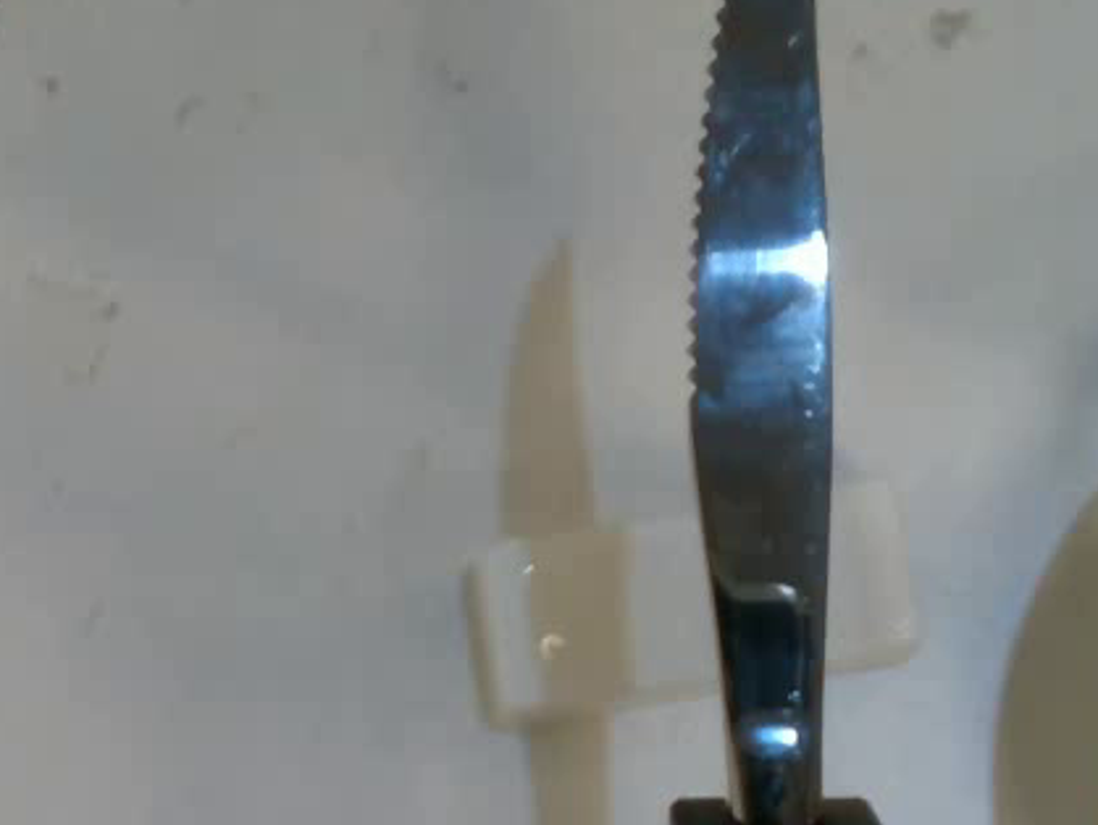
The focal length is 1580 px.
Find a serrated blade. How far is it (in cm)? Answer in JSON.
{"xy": [760, 248], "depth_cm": 16.0}
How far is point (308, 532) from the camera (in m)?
0.300
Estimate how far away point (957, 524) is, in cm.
28.8
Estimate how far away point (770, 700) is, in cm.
17.1
